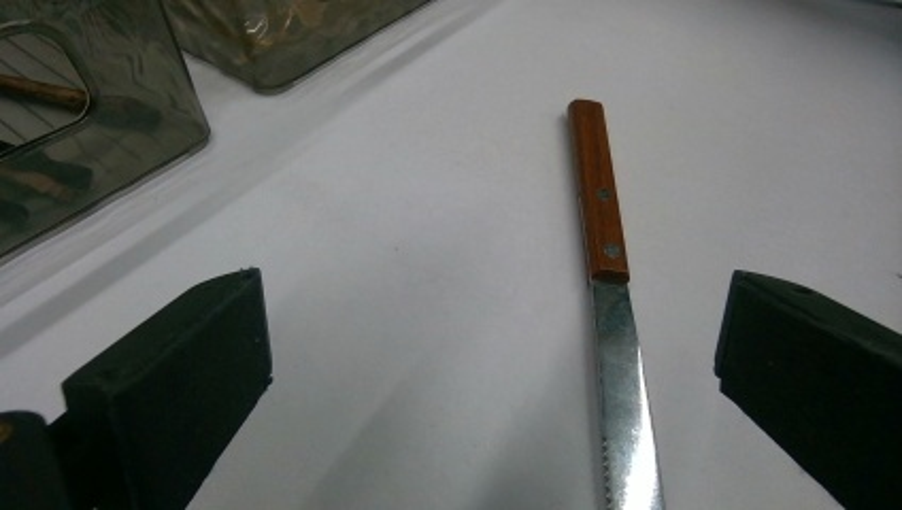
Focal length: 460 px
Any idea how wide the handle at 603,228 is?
0.6 inches
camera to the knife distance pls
4.8 inches
